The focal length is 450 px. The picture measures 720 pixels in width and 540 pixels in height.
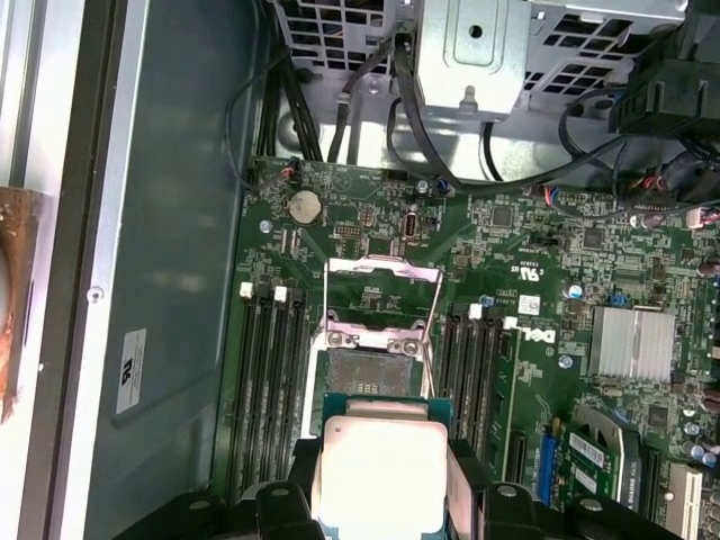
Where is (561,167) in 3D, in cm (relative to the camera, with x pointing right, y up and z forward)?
(12.2, 6.4, 26.4)

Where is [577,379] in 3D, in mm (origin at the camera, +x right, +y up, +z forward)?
(136, -65, 275)

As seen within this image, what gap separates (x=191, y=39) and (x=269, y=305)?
5.91 inches

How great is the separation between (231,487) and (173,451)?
0.226 feet

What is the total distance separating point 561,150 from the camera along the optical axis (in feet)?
0.958

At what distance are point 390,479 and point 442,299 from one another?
0.477 feet

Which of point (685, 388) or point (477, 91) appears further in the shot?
point (685, 388)

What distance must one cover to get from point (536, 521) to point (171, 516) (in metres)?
0.080

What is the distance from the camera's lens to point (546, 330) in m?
0.276

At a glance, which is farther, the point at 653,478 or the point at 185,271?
the point at 653,478

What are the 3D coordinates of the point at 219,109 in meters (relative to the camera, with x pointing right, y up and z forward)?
(-0.070, 0.083, 0.225)

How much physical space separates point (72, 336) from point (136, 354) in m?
0.043

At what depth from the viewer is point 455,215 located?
0.279 metres

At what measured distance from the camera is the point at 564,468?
0.817 ft

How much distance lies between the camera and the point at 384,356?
27.3 centimetres

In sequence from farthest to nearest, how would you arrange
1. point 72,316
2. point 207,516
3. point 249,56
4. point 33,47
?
point 33,47 > point 249,56 > point 72,316 > point 207,516

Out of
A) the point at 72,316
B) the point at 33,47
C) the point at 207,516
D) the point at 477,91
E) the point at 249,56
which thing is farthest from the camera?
the point at 33,47

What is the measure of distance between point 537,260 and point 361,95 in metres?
0.156

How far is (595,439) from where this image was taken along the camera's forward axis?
229 millimetres

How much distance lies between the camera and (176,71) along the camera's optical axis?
0.158m

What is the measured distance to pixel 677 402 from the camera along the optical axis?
27.4 cm

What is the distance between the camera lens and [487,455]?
0.270 m

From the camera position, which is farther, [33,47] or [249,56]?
[33,47]
